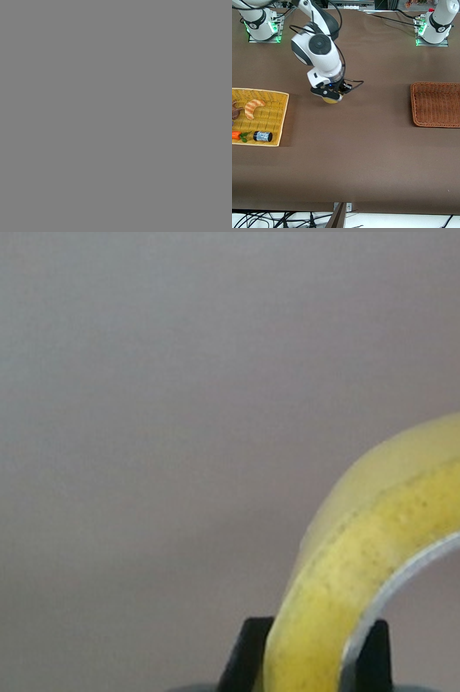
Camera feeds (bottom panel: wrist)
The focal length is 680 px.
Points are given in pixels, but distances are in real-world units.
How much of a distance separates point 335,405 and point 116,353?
0.133 m

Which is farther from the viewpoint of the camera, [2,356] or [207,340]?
[2,356]

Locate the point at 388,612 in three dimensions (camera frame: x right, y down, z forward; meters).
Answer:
(0.091, 0.087, 0.387)

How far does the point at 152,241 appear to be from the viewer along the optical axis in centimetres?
38.1

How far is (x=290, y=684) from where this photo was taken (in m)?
0.134

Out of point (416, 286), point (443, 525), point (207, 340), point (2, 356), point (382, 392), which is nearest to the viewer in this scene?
point (443, 525)

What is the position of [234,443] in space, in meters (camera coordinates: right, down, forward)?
(0.004, -0.011, 0.395)

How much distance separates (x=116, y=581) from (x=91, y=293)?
178 mm

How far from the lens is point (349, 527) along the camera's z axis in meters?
0.125

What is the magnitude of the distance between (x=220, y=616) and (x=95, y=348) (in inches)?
6.97

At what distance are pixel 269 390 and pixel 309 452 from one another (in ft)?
0.137

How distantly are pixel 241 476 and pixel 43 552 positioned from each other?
14.9cm

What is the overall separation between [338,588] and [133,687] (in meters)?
0.366

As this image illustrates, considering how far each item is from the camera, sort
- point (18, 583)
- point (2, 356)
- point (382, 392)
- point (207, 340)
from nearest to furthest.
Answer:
point (382, 392), point (207, 340), point (2, 356), point (18, 583)

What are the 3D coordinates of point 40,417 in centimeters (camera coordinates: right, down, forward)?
(-11.3, -2.8, 44.0)

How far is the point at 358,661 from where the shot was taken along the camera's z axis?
136mm

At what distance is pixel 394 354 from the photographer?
1.137ft

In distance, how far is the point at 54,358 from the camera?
42.5 centimetres

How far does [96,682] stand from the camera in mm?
474

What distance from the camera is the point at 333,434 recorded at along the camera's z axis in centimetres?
37.1

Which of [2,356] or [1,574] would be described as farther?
[1,574]

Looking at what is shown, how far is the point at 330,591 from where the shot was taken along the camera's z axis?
129 millimetres

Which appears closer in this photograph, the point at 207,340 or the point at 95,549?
the point at 207,340
